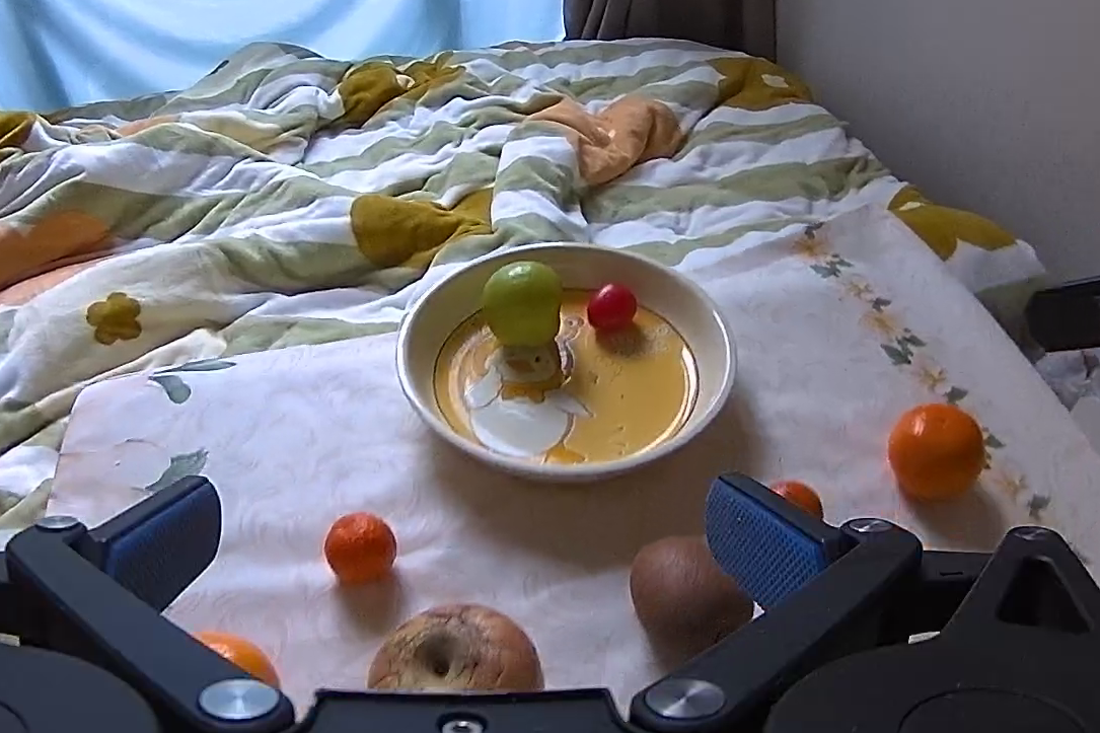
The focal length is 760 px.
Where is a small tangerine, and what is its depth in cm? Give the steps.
Location: (361, 547)
Opposite edges: (324, 555), (397, 543)
Span in pixels = sqrt((397 - 324)^2 + (555 - 543)^2) = 74 px
Actual span: about 3.6 cm
Distance from the camera = focal length * actual span / span in pixels = 760 * 3.6 / 74 = 37.0 cm
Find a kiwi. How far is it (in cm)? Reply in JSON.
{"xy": [685, 591], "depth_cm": 30.1}
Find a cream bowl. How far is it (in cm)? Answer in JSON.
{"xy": [706, 333], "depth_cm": 44.7}
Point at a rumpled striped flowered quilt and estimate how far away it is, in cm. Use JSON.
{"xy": [107, 211], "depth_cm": 91.6}
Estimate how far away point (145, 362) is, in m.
0.766
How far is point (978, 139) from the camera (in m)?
0.915
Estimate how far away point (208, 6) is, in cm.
144.3
